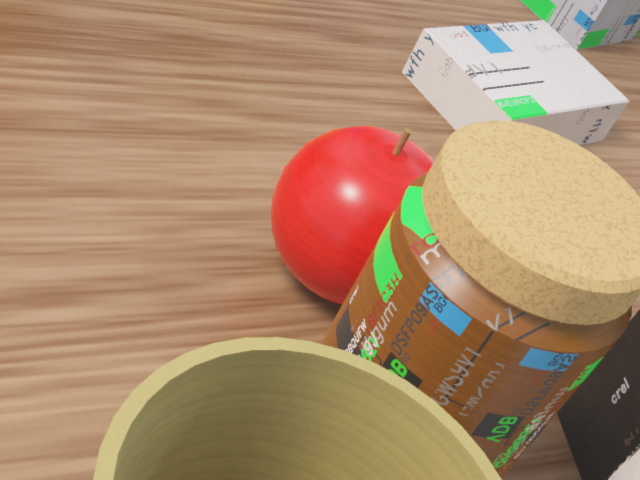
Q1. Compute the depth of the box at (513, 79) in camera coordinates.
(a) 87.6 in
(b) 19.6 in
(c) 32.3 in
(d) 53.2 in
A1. (b) 19.6 in

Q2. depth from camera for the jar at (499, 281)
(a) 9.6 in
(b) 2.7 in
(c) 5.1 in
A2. (a) 9.6 in

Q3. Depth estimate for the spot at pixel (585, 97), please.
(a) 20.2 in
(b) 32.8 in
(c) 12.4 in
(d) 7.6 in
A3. (a) 20.2 in

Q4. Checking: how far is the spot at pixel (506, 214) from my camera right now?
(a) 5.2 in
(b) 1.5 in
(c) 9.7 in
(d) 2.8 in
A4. (c) 9.7 in

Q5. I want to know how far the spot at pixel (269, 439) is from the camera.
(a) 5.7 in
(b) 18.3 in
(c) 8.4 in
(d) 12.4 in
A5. (c) 8.4 in

